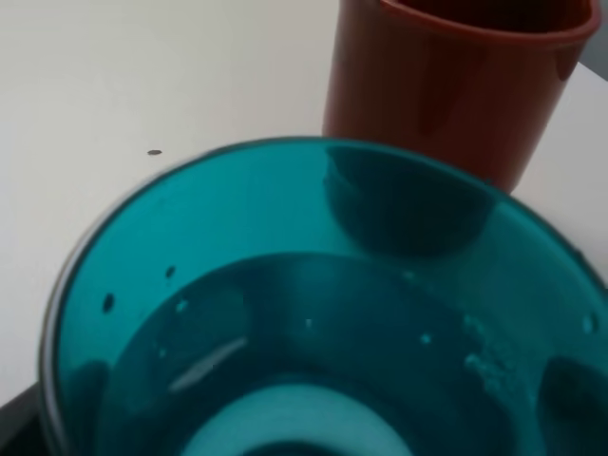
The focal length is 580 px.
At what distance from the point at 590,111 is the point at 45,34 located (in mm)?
284

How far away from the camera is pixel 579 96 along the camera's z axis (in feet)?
1.036

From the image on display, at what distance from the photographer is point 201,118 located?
261 mm

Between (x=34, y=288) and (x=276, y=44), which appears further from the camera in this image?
(x=276, y=44)

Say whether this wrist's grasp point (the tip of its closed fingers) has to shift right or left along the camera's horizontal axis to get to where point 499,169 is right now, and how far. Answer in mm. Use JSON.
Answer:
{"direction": "right", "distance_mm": 62}

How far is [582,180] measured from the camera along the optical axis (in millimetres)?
261

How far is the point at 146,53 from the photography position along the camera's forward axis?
11.66 inches

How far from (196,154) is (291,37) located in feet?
0.398

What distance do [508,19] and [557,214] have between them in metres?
0.082

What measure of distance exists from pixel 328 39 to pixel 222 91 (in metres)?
0.086

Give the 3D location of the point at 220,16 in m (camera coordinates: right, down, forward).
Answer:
(-0.049, -0.124, 0.338)

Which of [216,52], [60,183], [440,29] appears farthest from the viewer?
[216,52]

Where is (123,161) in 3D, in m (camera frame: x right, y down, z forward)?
(-0.073, -0.028, 0.234)

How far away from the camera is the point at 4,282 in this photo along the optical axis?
7.31 inches

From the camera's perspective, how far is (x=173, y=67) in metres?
0.289

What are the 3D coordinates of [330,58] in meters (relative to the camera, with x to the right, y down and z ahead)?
(0.013, -0.093, 0.316)

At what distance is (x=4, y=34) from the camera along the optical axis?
0.957 ft

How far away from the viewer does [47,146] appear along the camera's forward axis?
0.234m

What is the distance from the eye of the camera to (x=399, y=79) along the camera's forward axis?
0.560ft

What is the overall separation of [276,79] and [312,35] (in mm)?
56

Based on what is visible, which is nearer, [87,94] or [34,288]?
[34,288]

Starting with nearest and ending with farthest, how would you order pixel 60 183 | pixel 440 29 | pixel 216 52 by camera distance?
pixel 440 29 → pixel 60 183 → pixel 216 52

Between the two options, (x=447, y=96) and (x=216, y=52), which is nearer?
(x=447, y=96)

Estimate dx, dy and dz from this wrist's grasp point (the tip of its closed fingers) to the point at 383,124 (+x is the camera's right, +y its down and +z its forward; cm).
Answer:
(2.2, -6.3, 6.4)

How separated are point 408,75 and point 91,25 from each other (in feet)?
0.698

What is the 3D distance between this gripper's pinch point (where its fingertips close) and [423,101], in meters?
0.091
